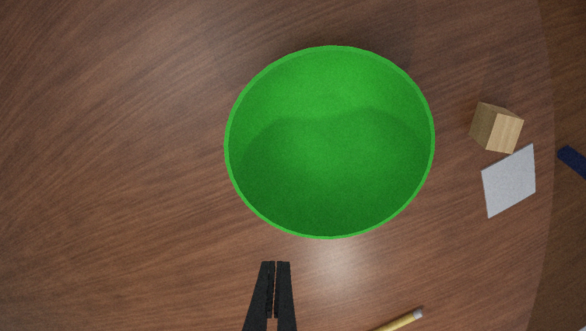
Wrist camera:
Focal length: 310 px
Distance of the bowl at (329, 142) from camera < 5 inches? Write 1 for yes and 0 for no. 0
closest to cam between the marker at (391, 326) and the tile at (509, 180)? tile
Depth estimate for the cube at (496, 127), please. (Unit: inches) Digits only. 8.4
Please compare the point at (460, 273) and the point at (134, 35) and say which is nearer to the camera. point at (134, 35)
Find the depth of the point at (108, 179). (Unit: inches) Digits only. 11.2
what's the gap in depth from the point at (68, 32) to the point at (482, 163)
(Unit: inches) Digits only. 2.1
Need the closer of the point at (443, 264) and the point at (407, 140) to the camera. point at (407, 140)
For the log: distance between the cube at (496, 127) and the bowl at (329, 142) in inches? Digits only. 5.7
